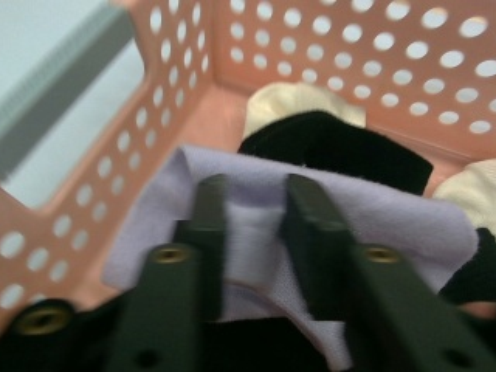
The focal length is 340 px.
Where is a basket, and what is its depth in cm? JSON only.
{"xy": [445, 65], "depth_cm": 15.0}
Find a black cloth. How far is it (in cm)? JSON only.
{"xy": [310, 140], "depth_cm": 12.8}
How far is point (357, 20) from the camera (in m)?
0.152
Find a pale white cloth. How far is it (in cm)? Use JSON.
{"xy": [282, 99], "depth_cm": 18.2}
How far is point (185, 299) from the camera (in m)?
0.057
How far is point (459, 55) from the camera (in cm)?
14.4
